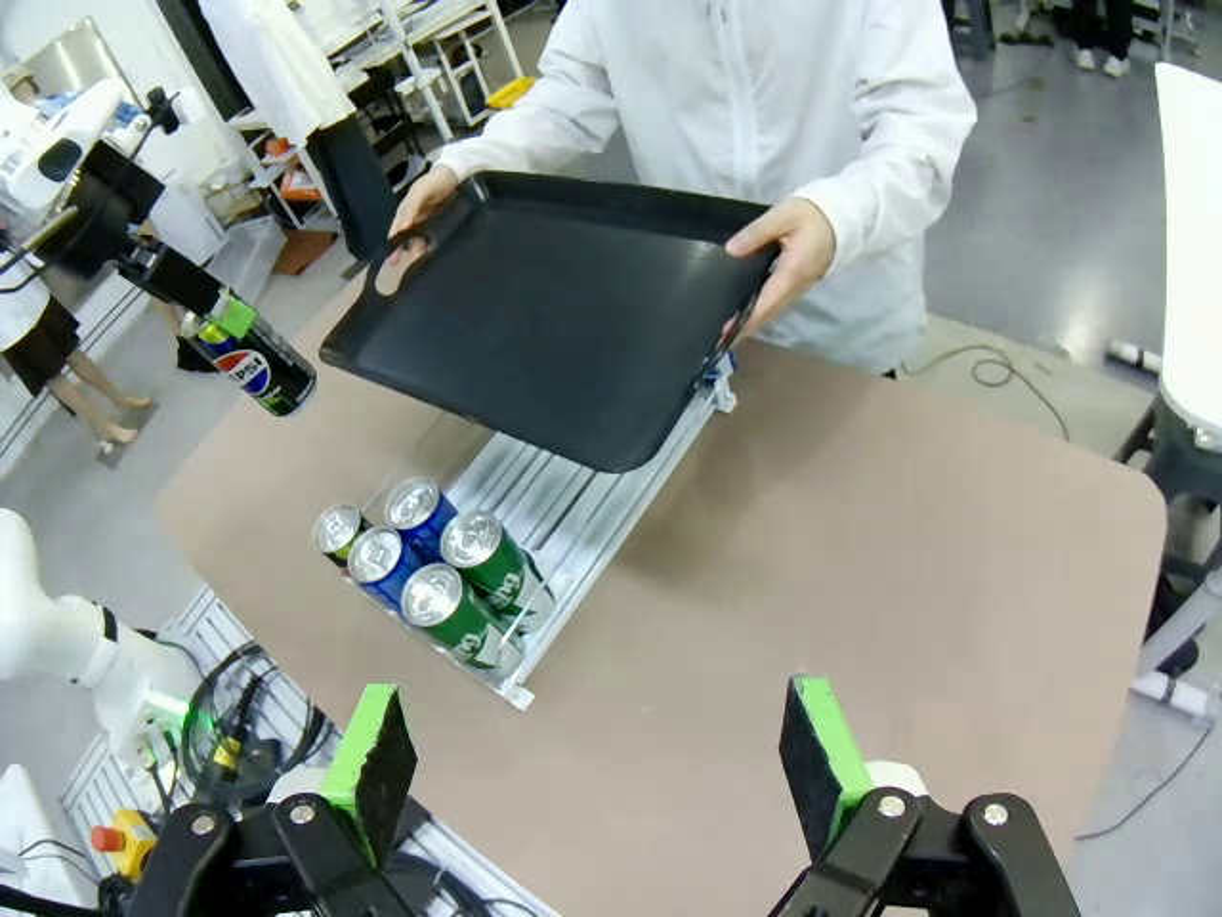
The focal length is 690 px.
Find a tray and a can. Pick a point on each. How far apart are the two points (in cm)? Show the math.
Tray: at (562, 314), depth ~ 59.8 cm
Can: at (443, 606), depth ~ 49.5 cm
Offset in the image plane ~ 25.2 cm
Depth offset = 59.8 - 49.5 = 10.3 cm
Straight-line distance = sqrt(offset in the image plane**2 + depth offset**2) = sqrt(25.2**2 + 10.3**2) = 27.2 cm
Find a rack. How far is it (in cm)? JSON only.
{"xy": [569, 514], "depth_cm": 68.1}
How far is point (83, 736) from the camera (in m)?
1.814
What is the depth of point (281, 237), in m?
2.944
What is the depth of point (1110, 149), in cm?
215.5
